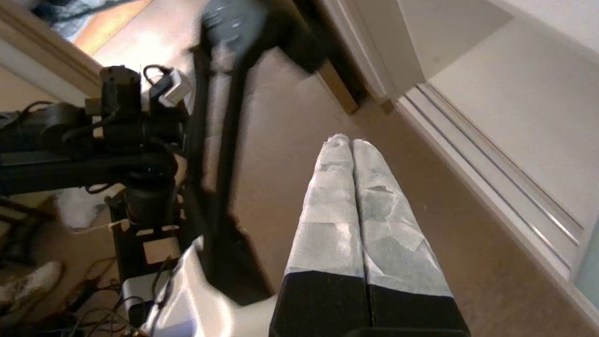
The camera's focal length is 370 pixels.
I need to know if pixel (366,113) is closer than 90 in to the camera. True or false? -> true
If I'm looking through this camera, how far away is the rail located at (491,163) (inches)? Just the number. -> 34
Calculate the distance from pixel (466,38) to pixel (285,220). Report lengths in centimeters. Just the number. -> 74
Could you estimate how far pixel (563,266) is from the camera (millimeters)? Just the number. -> 709
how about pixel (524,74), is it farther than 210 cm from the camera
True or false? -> false
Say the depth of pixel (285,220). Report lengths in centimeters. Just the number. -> 116
